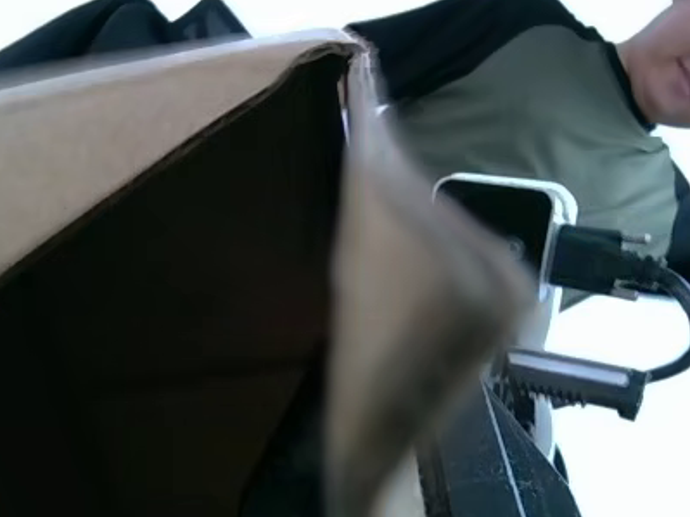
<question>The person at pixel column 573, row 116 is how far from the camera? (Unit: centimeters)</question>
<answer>Maybe 95.4 centimeters.</answer>
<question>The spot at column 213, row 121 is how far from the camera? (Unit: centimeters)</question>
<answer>Maybe 6.0 centimeters.</answer>
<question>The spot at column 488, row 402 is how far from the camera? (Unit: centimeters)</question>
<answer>Maybe 7.6 centimeters.</answer>
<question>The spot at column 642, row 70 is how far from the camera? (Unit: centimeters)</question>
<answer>Maybe 97.1 centimeters.</answer>
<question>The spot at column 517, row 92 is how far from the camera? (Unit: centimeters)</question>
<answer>Maybe 93.3 centimeters.</answer>
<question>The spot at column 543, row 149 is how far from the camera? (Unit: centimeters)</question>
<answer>Maybe 93.7 centimeters.</answer>
